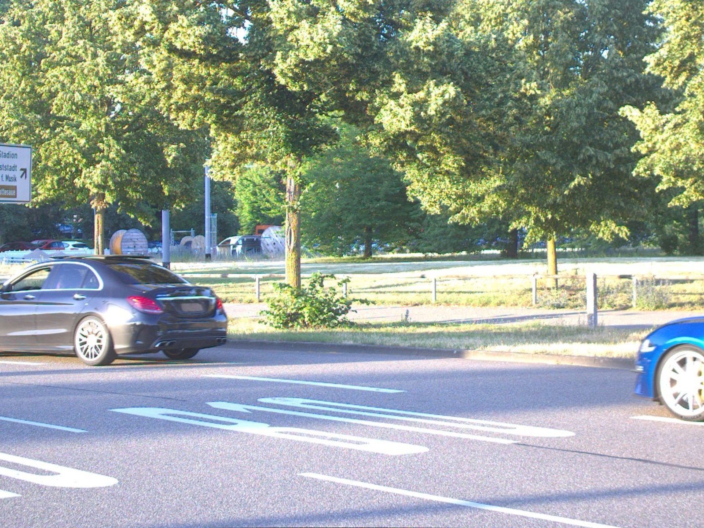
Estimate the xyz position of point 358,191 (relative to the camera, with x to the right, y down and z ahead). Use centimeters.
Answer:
(32, -340, 7080)

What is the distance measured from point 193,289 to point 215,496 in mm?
10084

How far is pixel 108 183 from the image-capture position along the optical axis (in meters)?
36.8

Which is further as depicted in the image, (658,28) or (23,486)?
(658,28)

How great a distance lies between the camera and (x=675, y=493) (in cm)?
937

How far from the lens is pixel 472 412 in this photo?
45.0 ft

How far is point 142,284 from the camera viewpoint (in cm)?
1942

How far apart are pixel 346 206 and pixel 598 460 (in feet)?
200

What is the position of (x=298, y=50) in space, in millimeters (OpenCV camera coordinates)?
(-855, -3357, 23874)

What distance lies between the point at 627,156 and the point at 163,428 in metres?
19.2

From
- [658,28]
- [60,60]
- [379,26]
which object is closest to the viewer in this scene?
[379,26]

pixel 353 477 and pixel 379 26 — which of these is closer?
pixel 353 477

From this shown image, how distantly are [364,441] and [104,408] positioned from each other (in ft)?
10.6

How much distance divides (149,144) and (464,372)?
21.7 meters

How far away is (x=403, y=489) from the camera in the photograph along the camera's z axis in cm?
932

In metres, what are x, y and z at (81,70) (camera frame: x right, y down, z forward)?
(-6.60, -4.69, 36.65)

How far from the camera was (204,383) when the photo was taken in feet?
53.9

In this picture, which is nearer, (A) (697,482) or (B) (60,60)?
(A) (697,482)

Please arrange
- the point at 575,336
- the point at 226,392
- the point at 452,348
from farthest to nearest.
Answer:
the point at 575,336, the point at 452,348, the point at 226,392

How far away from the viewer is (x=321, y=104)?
26.2 meters

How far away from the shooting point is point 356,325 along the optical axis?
2554 centimetres

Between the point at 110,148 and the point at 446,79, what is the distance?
48.3 ft

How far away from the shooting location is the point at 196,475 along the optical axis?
387 inches
